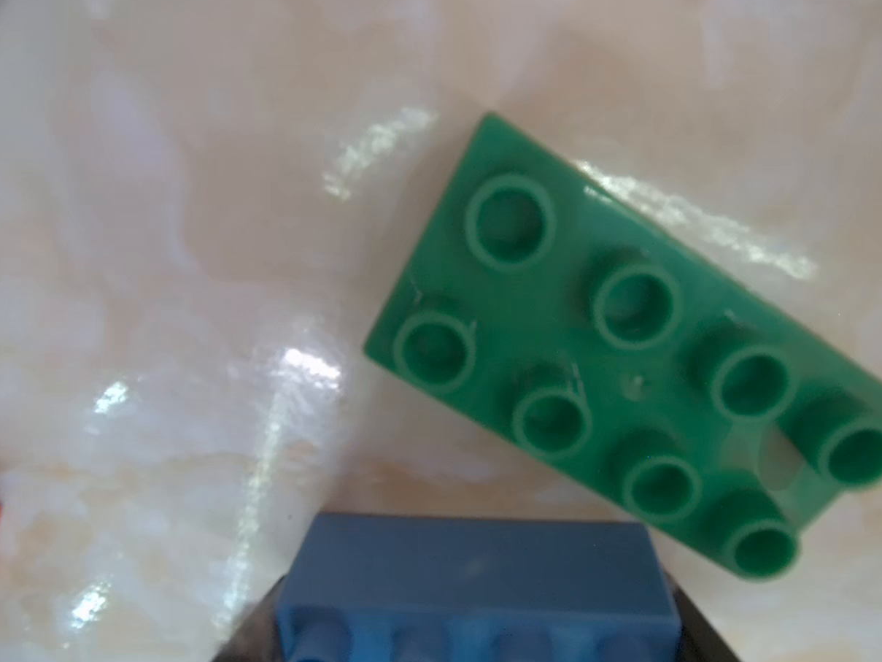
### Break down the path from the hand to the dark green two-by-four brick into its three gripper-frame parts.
Right by 1.0 cm, then up by 6.2 cm, then back by 0.9 cm.

